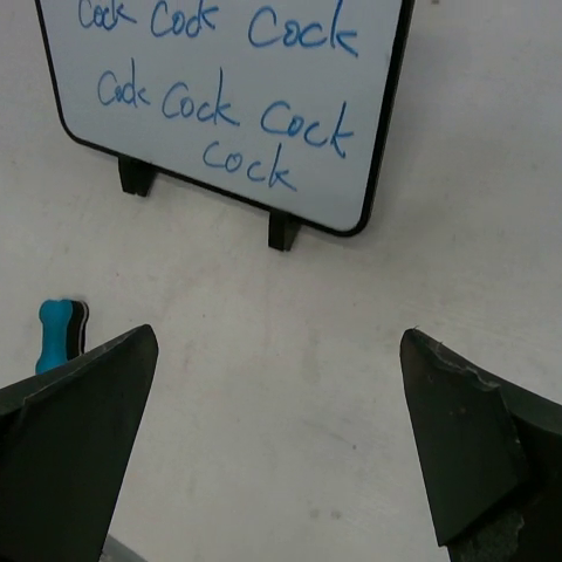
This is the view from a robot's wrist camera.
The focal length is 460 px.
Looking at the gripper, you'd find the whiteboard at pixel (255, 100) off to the left in this shot.
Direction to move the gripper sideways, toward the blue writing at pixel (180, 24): left.
